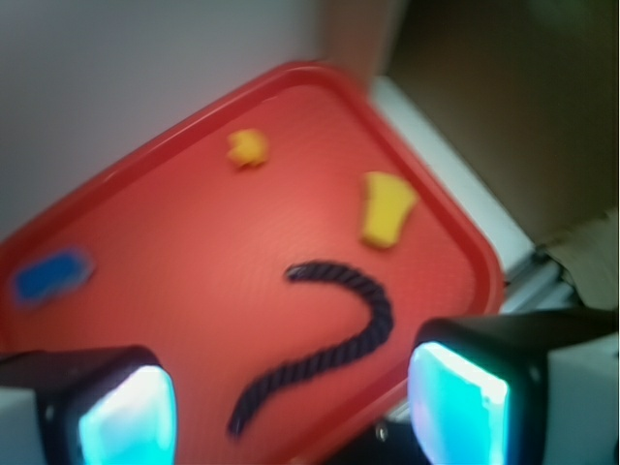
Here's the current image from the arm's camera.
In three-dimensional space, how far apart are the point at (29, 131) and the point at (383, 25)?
29.5 centimeters
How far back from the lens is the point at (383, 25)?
24.6 centimeters
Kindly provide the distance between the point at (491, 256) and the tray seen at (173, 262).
27.5 centimeters
